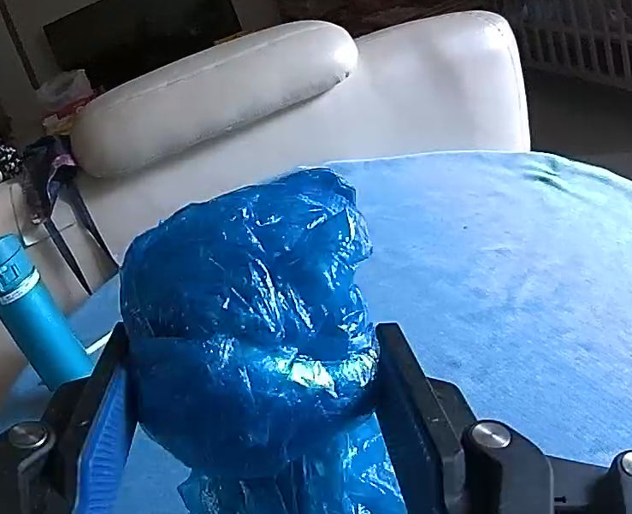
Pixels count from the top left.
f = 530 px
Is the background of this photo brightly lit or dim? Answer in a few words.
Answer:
Fairly dim
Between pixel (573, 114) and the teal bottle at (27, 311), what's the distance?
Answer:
Roughly 236.7 cm.
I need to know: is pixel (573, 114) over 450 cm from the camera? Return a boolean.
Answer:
False
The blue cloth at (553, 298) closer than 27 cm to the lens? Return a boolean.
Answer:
False
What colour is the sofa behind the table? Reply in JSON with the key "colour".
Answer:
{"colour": "white"}
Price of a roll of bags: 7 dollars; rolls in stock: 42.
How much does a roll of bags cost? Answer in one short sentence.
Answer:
A roll of bags costs 7 dollars.
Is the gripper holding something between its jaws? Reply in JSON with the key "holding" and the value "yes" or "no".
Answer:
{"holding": "yes"}
